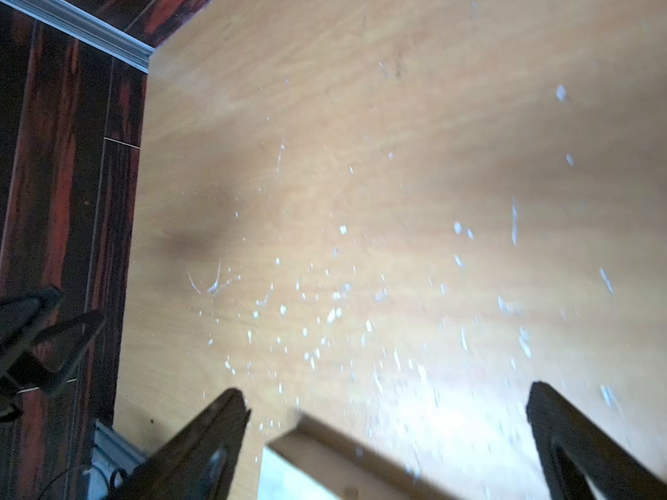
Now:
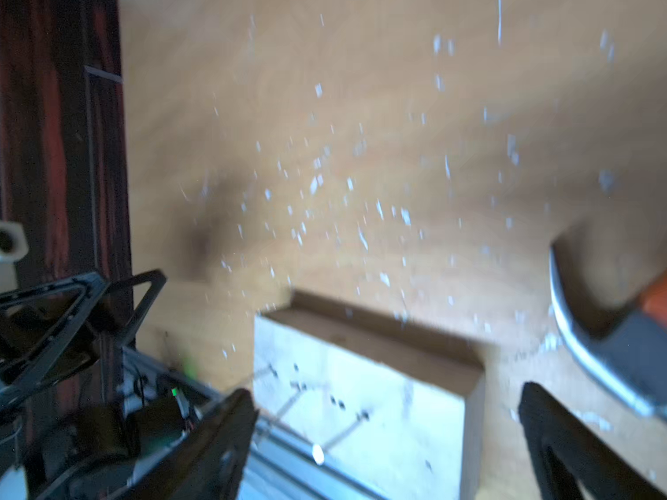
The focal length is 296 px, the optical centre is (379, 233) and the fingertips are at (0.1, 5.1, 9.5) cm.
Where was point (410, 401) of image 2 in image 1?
out of view
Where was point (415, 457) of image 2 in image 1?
out of view
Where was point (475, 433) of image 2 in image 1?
out of view
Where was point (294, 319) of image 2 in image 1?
[304, 455]
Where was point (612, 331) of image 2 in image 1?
out of view
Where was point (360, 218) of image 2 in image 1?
[377, 361]
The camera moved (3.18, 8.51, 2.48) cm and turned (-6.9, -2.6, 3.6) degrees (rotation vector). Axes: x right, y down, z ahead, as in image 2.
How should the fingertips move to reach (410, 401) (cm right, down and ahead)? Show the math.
In image 1: out of view, so can't triangulate
Depth by eye ~ 18.1 cm
Right of the camera ~ 1.9 cm
Down from the camera ~ 9.6 cm
Offset = (right, down, depth) - fingertips = (1.9, 9.6, 18.1) - (0.1, 5.1, 9.5) = (1.8, 4.5, 8.6) cm
Between the fingers? no
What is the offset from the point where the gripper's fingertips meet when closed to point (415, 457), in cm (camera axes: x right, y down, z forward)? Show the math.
In image 1: out of view, so can't triangulate
Depth by eye ~ 18.0 cm
Right of the camera ~ 2.2 cm
Down from the camera ~ 12.7 cm
Offset = (right, down, depth) - fingertips = (2.2, 12.7, 18.0) - (0.1, 5.1, 9.5) = (2.1, 7.6, 8.5) cm
Between the fingers? no
